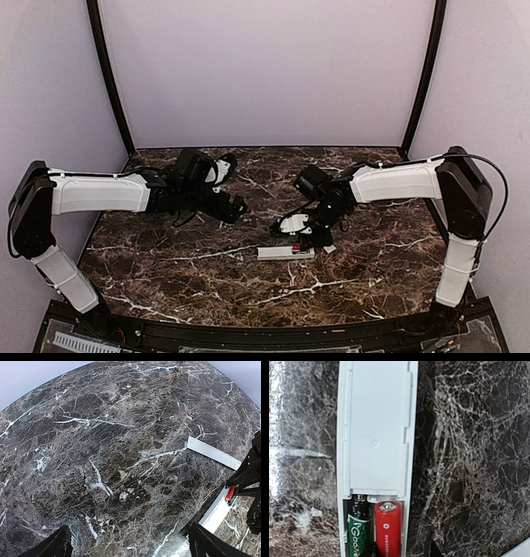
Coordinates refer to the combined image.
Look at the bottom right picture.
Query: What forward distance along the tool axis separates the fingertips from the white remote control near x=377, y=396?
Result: around 1.8 cm
